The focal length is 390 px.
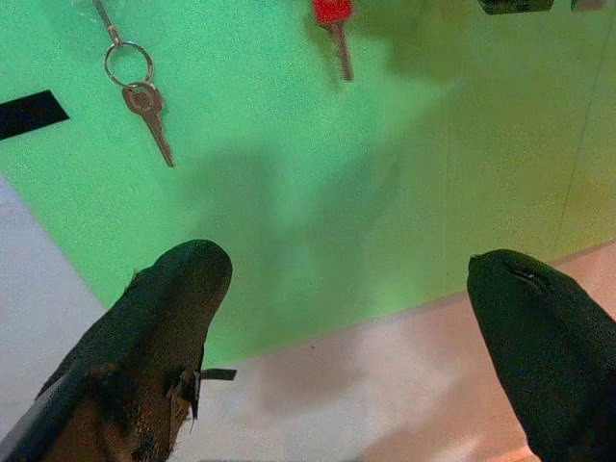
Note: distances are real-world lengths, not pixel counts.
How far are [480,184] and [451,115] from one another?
6.6 centimetres

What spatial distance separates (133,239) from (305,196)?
0.118 m

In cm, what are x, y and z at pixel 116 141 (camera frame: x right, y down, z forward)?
(-11.0, -5.1, 22.1)

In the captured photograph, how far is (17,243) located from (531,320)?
284mm

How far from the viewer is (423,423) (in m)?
0.513

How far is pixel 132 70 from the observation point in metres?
0.202

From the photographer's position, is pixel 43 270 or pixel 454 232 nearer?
pixel 43 270

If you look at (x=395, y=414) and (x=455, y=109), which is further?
(x=395, y=414)

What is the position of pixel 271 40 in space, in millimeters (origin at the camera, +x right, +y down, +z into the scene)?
(-21, -101, 208)

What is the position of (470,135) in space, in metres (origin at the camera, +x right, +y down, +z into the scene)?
(0.106, -0.065, 0.265)

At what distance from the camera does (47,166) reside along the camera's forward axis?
0.221 metres

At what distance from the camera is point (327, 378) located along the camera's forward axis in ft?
1.325

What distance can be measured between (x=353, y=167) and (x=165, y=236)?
13.4cm

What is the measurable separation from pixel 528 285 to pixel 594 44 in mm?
251

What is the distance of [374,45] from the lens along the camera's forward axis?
8.55 inches

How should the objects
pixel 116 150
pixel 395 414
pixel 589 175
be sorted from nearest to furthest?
pixel 116 150, pixel 589 175, pixel 395 414

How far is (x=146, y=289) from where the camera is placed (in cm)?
7.5

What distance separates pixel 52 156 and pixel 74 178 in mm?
16

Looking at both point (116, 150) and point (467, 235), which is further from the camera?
point (467, 235)

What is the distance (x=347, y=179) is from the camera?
0.875 ft

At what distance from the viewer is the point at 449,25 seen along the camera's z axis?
0.719ft

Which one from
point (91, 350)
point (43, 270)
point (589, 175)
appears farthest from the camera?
point (589, 175)

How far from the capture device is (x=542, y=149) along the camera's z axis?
0.935 ft
